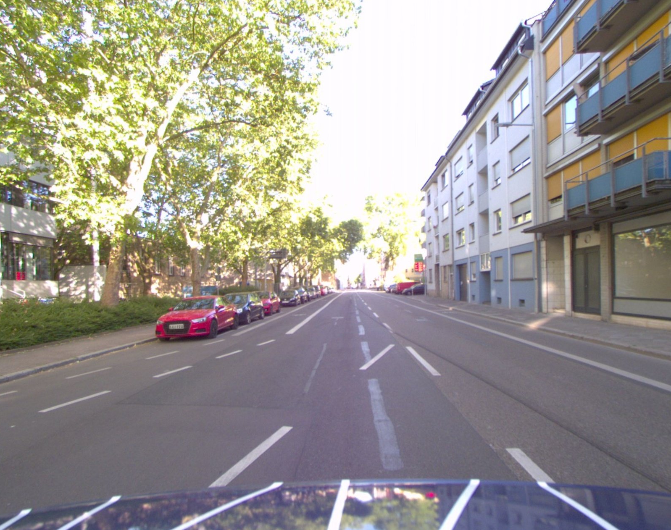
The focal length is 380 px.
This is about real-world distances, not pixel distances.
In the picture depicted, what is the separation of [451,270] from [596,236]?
20.5 meters

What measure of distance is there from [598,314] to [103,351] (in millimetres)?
16065

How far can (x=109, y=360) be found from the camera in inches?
400

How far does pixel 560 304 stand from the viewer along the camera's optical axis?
1647 cm

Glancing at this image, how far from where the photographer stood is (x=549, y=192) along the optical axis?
1673cm

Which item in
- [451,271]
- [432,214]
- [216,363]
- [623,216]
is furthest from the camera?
[432,214]

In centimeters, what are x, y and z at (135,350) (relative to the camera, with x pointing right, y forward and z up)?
(-602, 1161, -262)

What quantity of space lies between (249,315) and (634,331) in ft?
46.7

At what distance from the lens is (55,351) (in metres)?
10.9

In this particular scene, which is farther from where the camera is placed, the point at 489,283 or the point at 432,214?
the point at 432,214

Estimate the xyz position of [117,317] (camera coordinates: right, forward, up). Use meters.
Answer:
(-8.12, 14.51, -2.02)

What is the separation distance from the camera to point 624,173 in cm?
1007

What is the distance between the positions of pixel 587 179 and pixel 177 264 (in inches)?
1761

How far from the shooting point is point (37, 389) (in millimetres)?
7184

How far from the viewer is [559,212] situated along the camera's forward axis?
1592 centimetres

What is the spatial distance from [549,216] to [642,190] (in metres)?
7.38

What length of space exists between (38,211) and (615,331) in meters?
39.2

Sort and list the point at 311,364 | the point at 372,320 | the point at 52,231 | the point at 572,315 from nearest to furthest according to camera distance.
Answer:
the point at 311,364 → the point at 572,315 → the point at 372,320 → the point at 52,231

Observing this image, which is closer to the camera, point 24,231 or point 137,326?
point 137,326

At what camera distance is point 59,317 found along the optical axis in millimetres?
12736

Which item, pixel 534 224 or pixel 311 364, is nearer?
pixel 311 364

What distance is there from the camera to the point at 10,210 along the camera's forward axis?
82.5ft

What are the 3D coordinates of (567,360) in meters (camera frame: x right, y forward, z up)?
(5.07, 8.03, -2.09)
